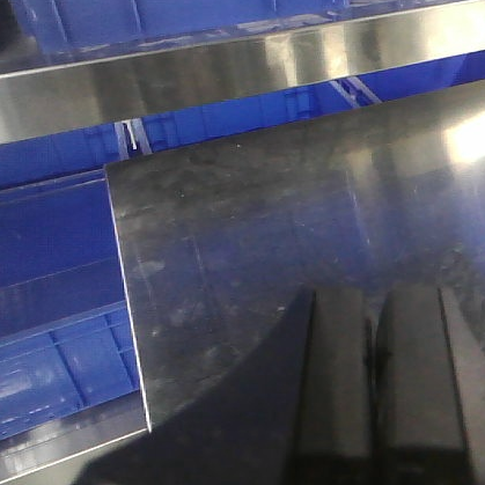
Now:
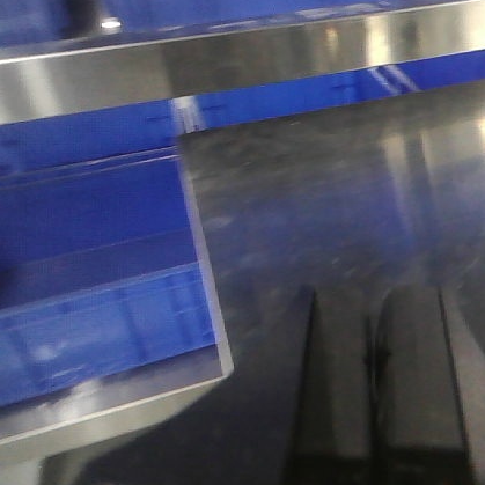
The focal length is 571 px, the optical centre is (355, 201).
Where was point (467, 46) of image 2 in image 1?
[422, 56]
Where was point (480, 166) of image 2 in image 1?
[439, 186]
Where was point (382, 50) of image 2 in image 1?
[331, 64]
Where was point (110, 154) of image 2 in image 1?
[48, 176]
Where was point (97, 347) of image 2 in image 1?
[37, 393]
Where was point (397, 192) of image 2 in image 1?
[351, 221]
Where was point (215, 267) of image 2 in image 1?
[147, 323]
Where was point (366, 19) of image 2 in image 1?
[312, 31]
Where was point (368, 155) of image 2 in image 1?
[319, 179]
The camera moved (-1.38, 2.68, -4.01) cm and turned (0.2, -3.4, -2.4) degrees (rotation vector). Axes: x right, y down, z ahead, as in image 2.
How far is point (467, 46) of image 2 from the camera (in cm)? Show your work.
Match in image 1: (422, 56)
Lens distortion: small
Without the rotation = (422, 56) rotated by (-0.2, 3.4, 2.4) degrees = (463, 60)
Parallax in y = 60 - 46 = 14 px
Pixels from centre = 60 - 201 = -141 px
Depth = (focal length * move down - pixels from centre * move ahead) / parallax = (571 * 2.68 - (-141) * (-4.01)) / 14 = (1530.28 - 565.41) / 14 = 964.87 / 14 = 68.9 cm
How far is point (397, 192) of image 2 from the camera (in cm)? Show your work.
Match in image 1: (351, 221)
Lens distortion: small
Without the rotation = (351, 221) rotated by (-0.2, 3.4, 2.4) degrees = (384, 224)
Parallax in y = 224 - 192 = 32 px
Pixels from centre = 224 - 201 = 23 px
Depth = (focal length * move down - pixels from centre * move ahead) / parallax = (571 * 2.68 - 23 * (-4.01)) / 32 = (1530.28 - (-92.23)) / 32 = 1622.51 / 32 = 50.7 cm
